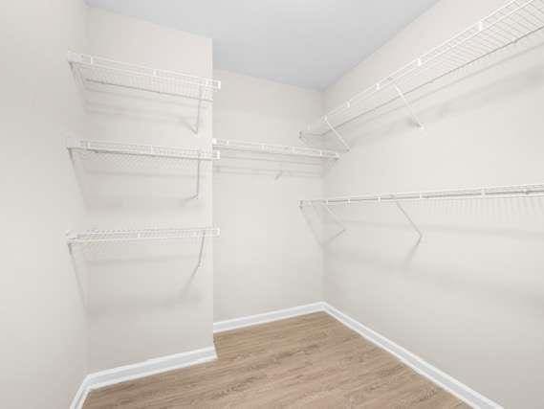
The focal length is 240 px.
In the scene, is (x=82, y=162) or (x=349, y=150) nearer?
(x=82, y=162)

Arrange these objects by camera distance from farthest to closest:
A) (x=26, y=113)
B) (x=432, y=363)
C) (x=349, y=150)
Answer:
(x=349, y=150) → (x=432, y=363) → (x=26, y=113)

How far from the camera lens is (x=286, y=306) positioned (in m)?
2.53

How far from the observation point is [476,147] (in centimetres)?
131

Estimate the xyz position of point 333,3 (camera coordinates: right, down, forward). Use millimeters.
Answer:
(399, -1298, 1558)

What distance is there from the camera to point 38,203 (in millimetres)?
1057

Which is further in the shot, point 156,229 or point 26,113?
point 156,229

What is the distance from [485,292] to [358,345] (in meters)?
1.06

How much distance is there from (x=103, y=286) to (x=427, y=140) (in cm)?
235

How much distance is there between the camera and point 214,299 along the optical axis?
227 centimetres

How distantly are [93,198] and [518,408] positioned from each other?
263 cm

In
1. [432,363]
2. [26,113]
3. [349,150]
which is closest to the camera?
[26,113]

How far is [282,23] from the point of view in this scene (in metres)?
1.74

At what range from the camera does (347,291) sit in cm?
234

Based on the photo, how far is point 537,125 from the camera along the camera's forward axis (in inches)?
42.6

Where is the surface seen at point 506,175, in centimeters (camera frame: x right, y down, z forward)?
(119, -15, 119)

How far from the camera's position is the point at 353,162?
2.26 metres

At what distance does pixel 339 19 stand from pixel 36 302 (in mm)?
2309

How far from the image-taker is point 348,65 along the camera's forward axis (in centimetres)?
222

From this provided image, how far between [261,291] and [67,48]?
2.25 m

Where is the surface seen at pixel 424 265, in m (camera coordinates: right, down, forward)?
(1.03, 0.41, 1.60)

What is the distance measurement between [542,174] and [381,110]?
1122mm

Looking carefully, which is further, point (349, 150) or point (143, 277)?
point (349, 150)
